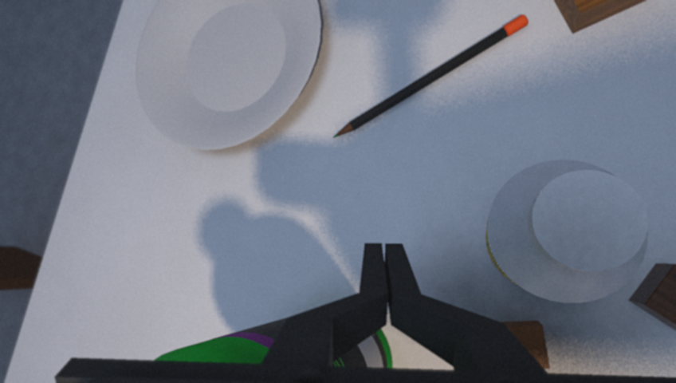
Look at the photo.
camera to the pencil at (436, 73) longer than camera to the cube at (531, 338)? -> yep
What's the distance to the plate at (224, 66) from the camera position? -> Depth: 13.1 in.
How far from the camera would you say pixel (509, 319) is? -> Roughly 9.6 in.
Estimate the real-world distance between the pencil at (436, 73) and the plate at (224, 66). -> Looks like 6.5 in.
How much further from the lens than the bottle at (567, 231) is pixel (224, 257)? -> Around 7.3 in deeper.
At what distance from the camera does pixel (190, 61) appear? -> Depth: 13.5 in.
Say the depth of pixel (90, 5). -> Approximately 68.7 in.
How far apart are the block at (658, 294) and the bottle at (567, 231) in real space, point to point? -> 4.8 in
